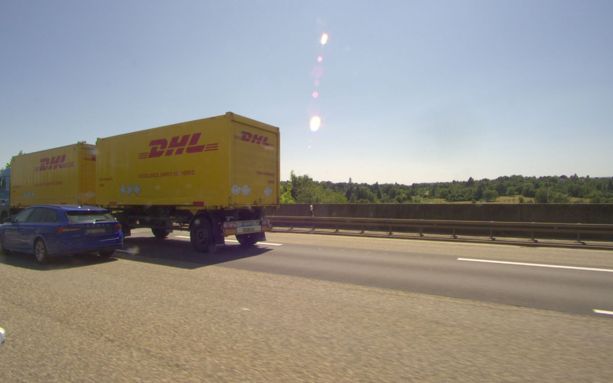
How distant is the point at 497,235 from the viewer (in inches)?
539

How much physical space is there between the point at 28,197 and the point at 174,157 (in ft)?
39.0

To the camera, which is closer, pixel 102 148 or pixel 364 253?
pixel 364 253

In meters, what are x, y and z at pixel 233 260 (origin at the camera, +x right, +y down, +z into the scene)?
(-1.95, 1.77, 8.77)

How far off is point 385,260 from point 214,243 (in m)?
4.99

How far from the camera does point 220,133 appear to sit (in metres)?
9.79

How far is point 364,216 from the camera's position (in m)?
16.7

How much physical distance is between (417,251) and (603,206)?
24.3 ft

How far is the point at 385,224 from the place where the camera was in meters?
14.9

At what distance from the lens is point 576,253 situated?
10.2 metres

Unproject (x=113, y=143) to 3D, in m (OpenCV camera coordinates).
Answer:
(-7.53, -1.81, 12.84)

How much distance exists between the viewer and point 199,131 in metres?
10.2

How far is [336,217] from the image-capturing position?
687 inches

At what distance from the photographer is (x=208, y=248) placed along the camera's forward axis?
10.0 metres

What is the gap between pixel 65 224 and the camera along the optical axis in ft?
25.7

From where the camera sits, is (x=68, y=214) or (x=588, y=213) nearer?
(x=68, y=214)

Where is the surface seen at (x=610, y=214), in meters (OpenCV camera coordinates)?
(10.79, 0.79, 12.02)

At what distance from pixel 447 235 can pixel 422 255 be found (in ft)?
15.7

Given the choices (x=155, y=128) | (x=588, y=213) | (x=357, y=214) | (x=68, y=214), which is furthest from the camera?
(x=357, y=214)

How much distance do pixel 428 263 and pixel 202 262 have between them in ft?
19.1

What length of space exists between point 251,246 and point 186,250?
2239 millimetres

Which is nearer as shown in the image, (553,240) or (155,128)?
(155,128)

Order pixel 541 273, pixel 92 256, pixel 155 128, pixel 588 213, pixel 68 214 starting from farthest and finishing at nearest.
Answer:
pixel 588 213 > pixel 155 128 > pixel 92 256 > pixel 68 214 > pixel 541 273
